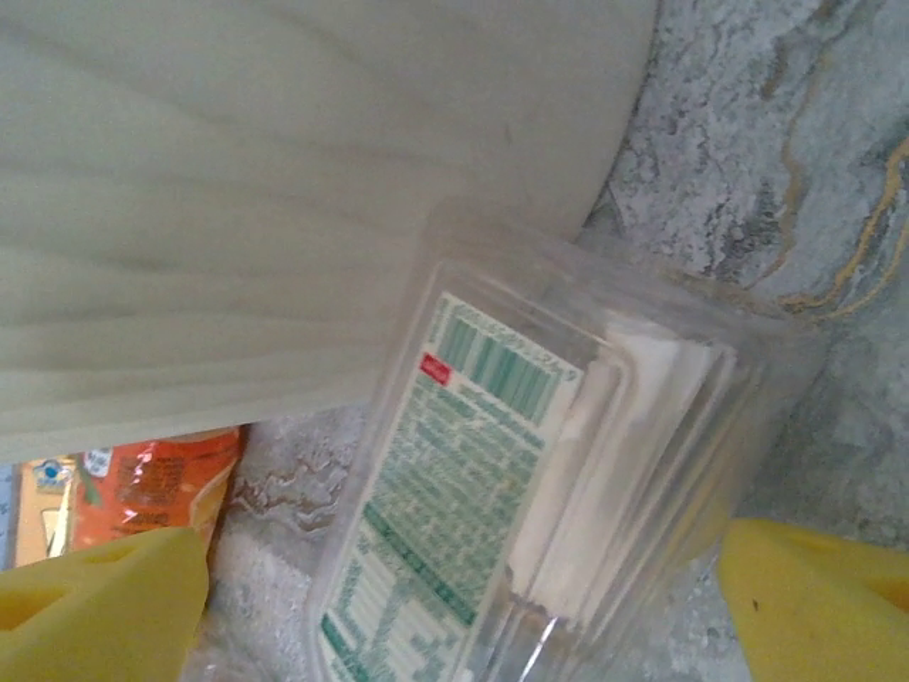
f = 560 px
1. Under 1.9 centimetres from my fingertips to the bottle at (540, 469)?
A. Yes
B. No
B
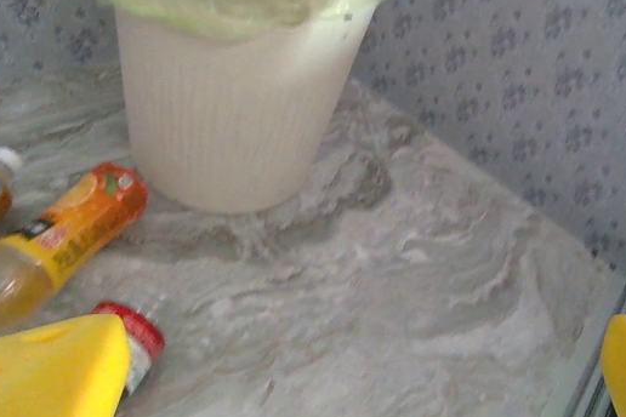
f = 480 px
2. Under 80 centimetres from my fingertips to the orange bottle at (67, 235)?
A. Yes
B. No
A
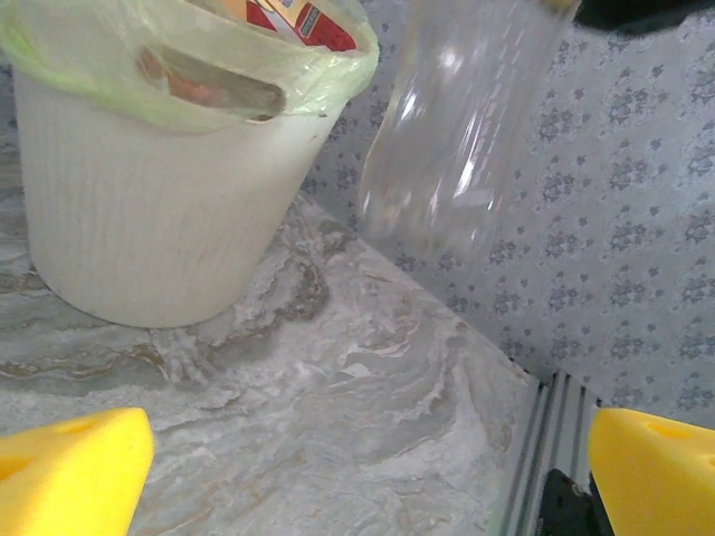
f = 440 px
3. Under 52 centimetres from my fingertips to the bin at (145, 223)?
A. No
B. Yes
B
